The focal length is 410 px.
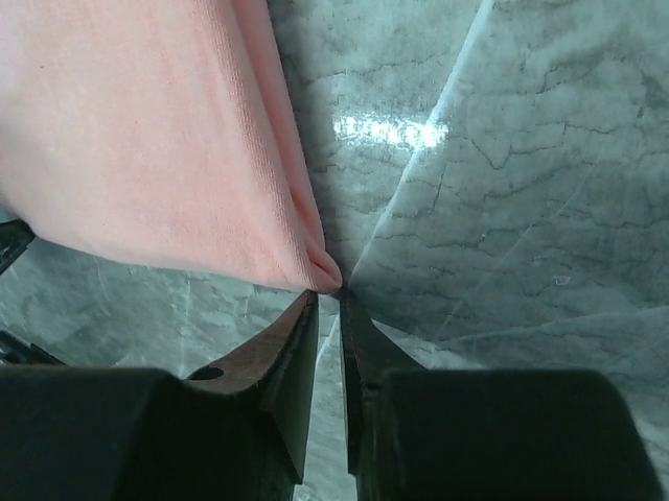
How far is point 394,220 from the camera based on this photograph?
123mm

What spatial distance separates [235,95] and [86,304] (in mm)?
262

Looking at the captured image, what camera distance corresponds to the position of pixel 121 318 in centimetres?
27.8

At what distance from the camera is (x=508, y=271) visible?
11.2cm

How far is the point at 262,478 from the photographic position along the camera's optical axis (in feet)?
0.227

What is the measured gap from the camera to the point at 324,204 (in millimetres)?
134

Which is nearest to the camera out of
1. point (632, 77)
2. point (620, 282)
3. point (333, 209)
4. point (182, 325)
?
point (632, 77)

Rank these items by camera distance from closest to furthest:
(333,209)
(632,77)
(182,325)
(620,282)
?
(632,77) → (620,282) → (333,209) → (182,325)

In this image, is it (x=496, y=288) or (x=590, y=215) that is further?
(x=496, y=288)

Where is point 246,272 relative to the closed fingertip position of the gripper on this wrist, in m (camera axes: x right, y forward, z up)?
(-0.030, 0.001, 0.010)

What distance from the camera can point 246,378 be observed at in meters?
0.072

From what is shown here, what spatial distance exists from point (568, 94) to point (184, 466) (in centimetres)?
9.4

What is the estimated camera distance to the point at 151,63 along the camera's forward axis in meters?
0.125

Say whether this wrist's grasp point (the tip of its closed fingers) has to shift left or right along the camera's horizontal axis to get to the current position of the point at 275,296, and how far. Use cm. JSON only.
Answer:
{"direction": "left", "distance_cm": 2.3}

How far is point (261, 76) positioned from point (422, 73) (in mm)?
43

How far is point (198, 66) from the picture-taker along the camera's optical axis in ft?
0.376

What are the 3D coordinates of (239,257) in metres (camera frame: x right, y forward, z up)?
(-0.037, 0.147, -0.003)

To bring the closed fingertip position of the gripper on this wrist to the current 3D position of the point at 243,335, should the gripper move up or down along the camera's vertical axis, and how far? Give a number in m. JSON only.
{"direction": "down", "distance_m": 0.025}

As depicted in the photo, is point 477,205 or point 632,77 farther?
point 477,205

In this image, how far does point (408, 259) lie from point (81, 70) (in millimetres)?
130

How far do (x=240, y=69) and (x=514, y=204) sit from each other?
7.9 centimetres

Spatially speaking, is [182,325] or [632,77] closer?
[632,77]

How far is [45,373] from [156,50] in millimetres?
116

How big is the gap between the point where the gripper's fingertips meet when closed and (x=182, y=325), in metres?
0.124

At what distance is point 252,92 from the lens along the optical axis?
111 millimetres

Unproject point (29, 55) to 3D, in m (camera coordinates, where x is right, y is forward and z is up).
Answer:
(-0.115, 0.149, 0.071)

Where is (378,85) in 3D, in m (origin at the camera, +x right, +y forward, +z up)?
(0.009, 0.105, 0.042)
